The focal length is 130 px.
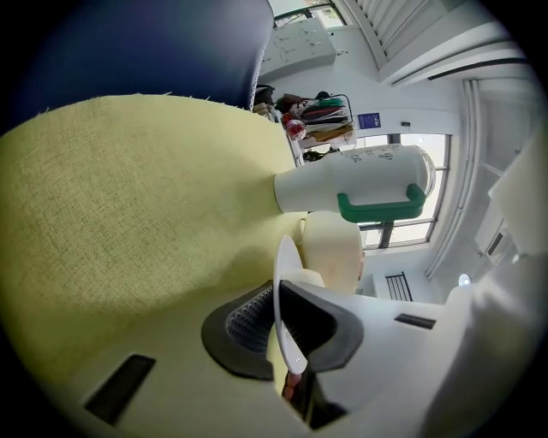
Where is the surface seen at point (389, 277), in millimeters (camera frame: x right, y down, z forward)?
(4382, 2309, 3825)

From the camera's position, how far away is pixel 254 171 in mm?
158

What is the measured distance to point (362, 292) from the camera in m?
4.89

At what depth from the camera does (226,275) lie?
0.324ft

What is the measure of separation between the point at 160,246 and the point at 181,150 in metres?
0.06

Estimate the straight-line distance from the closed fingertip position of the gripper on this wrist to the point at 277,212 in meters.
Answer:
0.12

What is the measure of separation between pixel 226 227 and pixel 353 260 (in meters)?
0.24

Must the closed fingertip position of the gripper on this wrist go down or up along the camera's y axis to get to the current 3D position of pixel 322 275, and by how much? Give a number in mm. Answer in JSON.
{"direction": "down", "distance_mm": 81}

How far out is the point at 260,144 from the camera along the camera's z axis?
17.9 centimetres

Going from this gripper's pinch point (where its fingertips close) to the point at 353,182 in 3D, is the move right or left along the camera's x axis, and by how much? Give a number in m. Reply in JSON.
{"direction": "right", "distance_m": 0.085}

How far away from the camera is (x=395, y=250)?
136.00 inches

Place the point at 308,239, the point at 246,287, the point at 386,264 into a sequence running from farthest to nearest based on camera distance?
the point at 386,264, the point at 308,239, the point at 246,287

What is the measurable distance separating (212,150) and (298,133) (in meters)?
1.90

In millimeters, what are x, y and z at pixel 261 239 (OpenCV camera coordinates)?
(-17, 26, 155)

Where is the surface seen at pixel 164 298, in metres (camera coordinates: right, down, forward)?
(-0.063, 0.046, 0.053)

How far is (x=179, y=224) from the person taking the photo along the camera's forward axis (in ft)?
0.23

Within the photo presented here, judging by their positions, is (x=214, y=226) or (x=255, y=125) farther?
(x=255, y=125)

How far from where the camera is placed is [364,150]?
143 millimetres

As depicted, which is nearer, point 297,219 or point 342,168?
point 342,168

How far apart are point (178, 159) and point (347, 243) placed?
254 mm

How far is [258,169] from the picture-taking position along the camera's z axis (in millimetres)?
165

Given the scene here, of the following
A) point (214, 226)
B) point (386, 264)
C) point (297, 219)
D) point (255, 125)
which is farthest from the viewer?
point (386, 264)

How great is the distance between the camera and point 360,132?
6.780 feet

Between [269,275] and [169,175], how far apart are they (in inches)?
5.88

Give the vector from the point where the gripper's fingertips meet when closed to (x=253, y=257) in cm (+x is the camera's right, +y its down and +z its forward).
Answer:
(-3.3, -1.1, 2.5)

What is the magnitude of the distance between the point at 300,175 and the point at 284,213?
0.252ft

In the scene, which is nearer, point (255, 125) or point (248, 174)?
point (248, 174)
